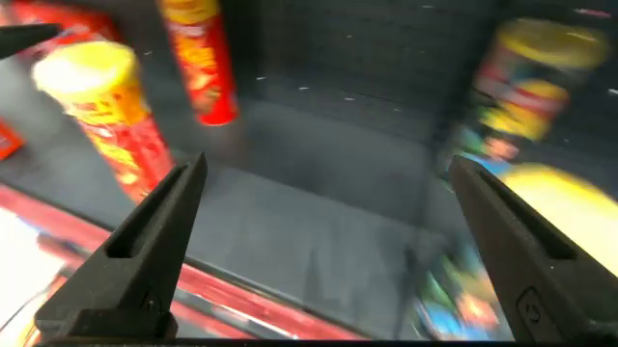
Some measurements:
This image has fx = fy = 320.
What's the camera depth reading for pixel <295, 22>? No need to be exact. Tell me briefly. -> Estimated at 432 mm.
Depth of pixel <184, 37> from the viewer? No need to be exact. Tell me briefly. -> Roughly 390 mm.
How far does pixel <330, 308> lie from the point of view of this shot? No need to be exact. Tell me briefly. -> I'd estimate 338 mm.
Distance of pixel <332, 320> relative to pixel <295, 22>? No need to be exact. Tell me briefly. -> That's roughly 380 mm.
